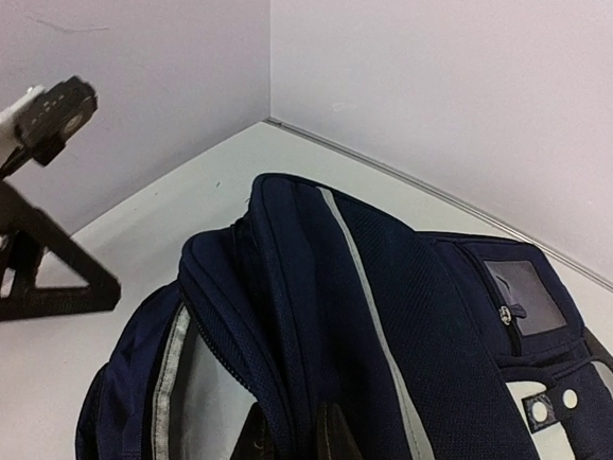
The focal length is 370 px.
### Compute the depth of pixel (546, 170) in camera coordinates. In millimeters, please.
455 millimeters

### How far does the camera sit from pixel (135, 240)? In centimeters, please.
47.0 centimeters

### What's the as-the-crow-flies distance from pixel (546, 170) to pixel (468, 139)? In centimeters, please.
13.2 centimeters

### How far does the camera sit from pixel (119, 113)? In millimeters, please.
475 millimeters

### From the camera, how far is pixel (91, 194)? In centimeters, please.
49.3 centimeters

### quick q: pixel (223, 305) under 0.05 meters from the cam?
no

